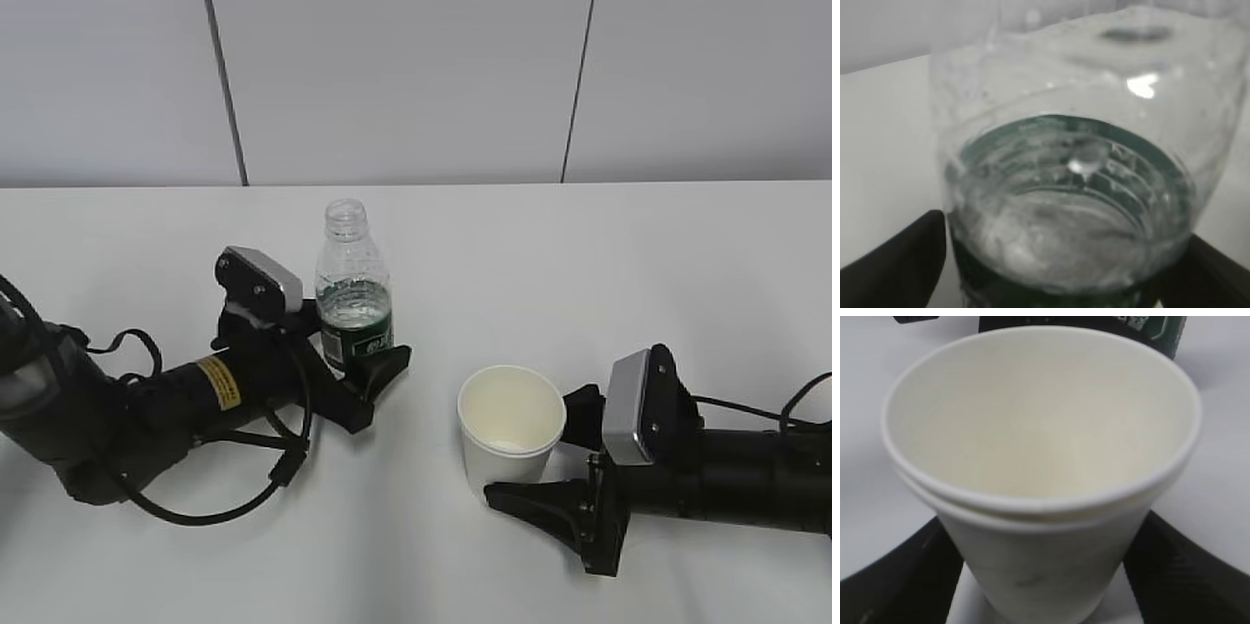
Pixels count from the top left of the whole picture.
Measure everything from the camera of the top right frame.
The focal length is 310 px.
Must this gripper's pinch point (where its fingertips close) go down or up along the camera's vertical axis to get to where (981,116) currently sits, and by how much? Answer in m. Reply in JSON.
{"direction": "up", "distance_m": 0.054}

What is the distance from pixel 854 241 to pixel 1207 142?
245mm

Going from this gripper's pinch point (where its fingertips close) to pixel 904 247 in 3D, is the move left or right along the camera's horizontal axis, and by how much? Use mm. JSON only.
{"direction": "left", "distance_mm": 42}

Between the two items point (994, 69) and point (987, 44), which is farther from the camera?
point (987, 44)

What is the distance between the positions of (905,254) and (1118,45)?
1.369 ft

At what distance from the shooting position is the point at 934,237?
0.107 m

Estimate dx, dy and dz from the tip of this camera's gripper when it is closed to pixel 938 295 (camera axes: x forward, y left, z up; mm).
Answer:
(13, 47, -32)

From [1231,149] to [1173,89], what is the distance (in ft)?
0.359

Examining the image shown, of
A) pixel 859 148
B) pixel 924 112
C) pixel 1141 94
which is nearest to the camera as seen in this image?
pixel 859 148

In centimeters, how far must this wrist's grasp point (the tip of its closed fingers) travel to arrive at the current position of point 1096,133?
13.6

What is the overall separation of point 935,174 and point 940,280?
0.243 feet

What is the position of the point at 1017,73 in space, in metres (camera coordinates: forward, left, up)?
(0.338, 0.030, 0.075)

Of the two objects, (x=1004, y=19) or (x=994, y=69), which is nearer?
(x=994, y=69)

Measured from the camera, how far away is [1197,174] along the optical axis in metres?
0.214

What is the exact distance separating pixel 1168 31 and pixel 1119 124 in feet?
1.127

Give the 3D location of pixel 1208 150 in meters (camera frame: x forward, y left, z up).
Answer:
(0.240, -0.124, -0.005)

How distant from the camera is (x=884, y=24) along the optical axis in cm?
33.3

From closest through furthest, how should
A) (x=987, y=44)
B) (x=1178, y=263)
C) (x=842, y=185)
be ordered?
1. (x=1178, y=263)
2. (x=842, y=185)
3. (x=987, y=44)

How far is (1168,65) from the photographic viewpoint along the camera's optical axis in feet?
1.285

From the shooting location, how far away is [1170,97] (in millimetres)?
316

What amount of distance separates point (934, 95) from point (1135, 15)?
0.454 meters

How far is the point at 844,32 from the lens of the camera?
0.309 m

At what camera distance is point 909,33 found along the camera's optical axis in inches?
14.06

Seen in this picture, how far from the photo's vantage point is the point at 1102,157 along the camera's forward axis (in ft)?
0.726

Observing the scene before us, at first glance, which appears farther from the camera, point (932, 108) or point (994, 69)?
point (994, 69)

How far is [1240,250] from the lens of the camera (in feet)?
0.536

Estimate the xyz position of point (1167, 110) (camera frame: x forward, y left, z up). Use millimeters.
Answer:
(292, -113, 30)
